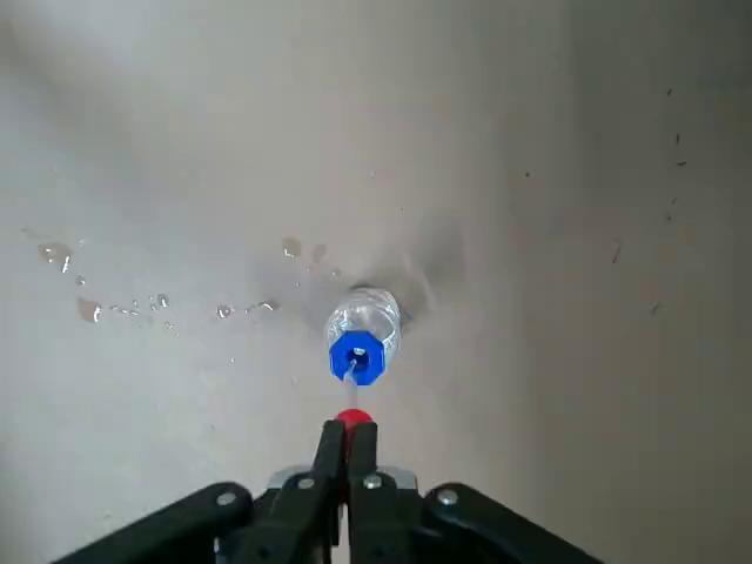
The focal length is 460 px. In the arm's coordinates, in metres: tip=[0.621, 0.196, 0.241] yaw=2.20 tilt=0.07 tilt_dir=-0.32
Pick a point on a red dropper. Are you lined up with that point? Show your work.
Red dropper: pixel (350, 416)
Going straight down, the gripper lands at: (377, 333)
Error right in the image ≈ 0.000 m
Error up in the image ≈ 0.011 m (as if seen from straight overhead; perspective puts the point's pixel below the landing spot)
Image right, in the arm's axes = (cos(yaw), sin(yaw)) = (cos(2.20), sin(2.20)) = (-0.589, 0.808)
Image up, in the arm's axes = (-sin(yaw), cos(yaw)) = (-0.808, -0.589)
Move = error right × image right + error up × image up = 0.000 × (-0.589, 0.808) + 0.011 × (-0.808, -0.589) = (-0.009, -0.006) m
Goal = tip + move = (0.621, 0.196) + (-0.009, -0.006) = (0.612, 0.190) m
Length of the move = √((-0.009)² + (-0.006)²) = 0.011 m
Lined up (within 0.02 m)? 0.011 < 0.02, so yes
